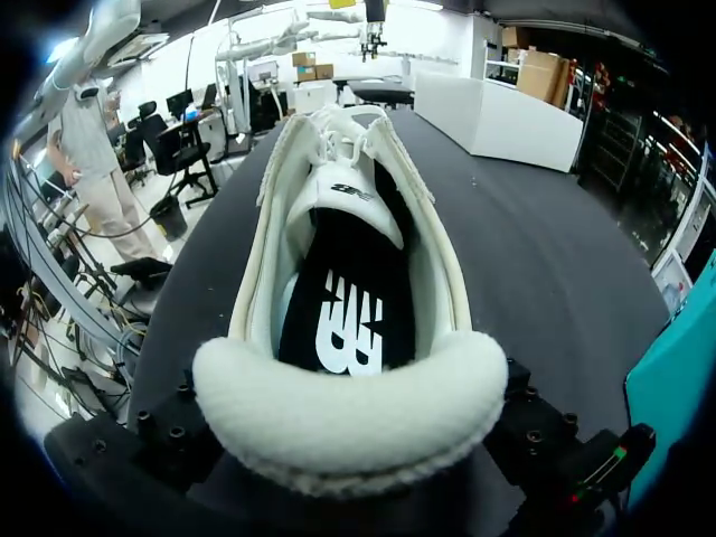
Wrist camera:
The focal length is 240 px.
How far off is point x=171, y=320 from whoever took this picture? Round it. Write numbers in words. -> Fourteen centimetres
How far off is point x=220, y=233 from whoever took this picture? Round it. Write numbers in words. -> Twenty-two centimetres
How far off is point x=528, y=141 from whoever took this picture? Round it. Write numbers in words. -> Thirty-two centimetres
